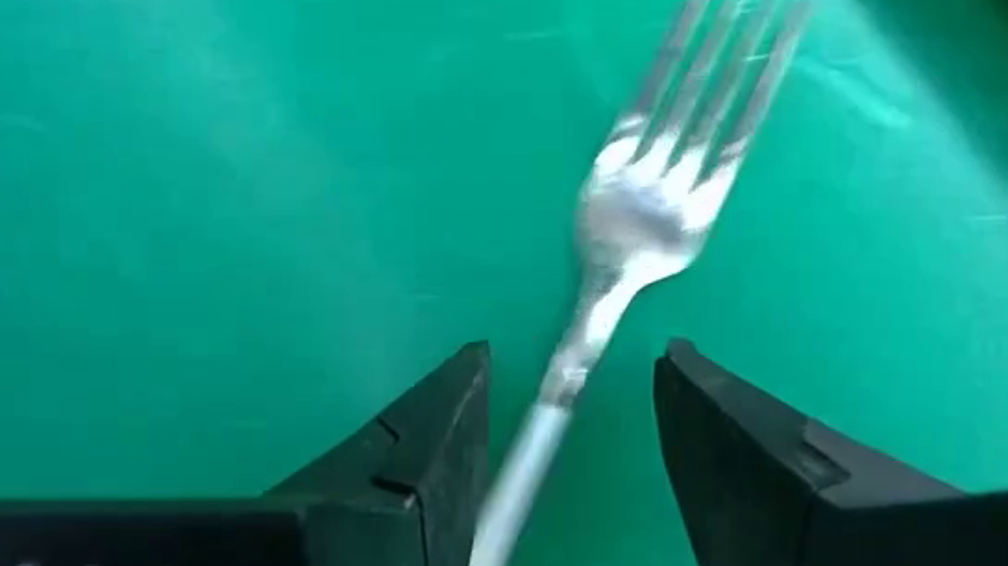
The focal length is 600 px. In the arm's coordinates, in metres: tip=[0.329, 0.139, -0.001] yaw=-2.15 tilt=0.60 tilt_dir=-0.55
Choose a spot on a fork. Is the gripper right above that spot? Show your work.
Fork: at (650, 204)
Going straight down, the gripper lands at: (583, 385)
Gap right in the picture ~ 0.015 m
Gap up in the picture ~ 0.040 m
Picture right, in the arm's axes = (cos(yaw), sin(yaw)) = (cos(-2.15), sin(-2.15)) = (-0.547, -0.837)
Picture up, in the arm's axes = (-sin(yaw), cos(yaw)) = (0.837, -0.547)
Move = gap right * picture right + gap up * picture up = 0.015 * (-0.547, -0.837) + 0.040 * (0.837, -0.547) = (0.025, -0.034) m
New position = tip + move = (0.329, 0.139) + (0.025, -0.034) = (0.354, 0.105) m
Length of the move = sqrt(0.025**2 + (-0.034)**2) = 0.042 m
Lined up (within 0.02 m)? 0.042 >= 0.02, so no
